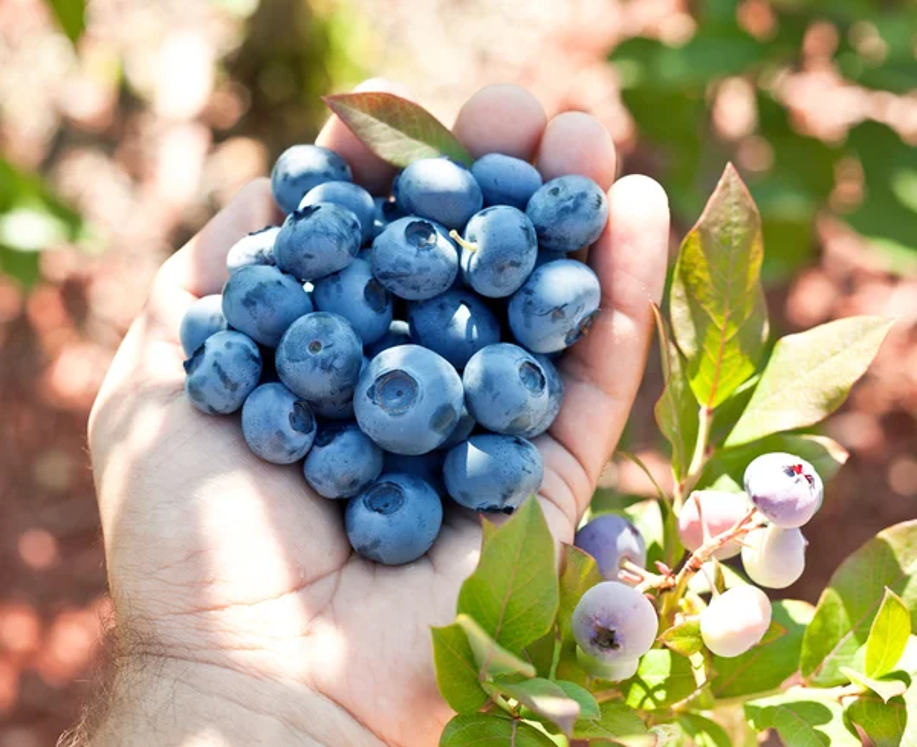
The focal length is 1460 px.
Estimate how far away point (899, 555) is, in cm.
23.7
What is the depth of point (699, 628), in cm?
22.5
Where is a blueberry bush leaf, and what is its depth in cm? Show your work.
Location: (720, 294)
Endpoints: (714, 407), (729, 165)
Size in the image = √((729 - 714)² + (407 - 165)²) = 242 px
Actual size ≈ 4.2 cm
Depth = focal length × actual size / size in the image = 1460 × 4.2 / 242 = 25.3 cm
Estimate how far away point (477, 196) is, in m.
0.280
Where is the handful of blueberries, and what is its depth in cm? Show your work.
Location: (401, 335)
Endpoints: (254, 451), (596, 185)
Size in the image = √((596 - 254)² + (451 - 185)²) = 433 px
Actual size ≈ 8.0 cm
Depth = focal length × actual size / size in the image = 1460 × 8.0 / 433 = 27.0 cm
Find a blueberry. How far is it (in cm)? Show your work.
Location: (408, 399)
Endpoints: (370, 436), (447, 362)
Size in the image = √((447 - 370)² + (436 - 362)²) = 107 px
Actual size ≈ 1.9 cm
Depth = focal length × actual size / size in the image = 1460 × 1.9 / 107 = 25.9 cm
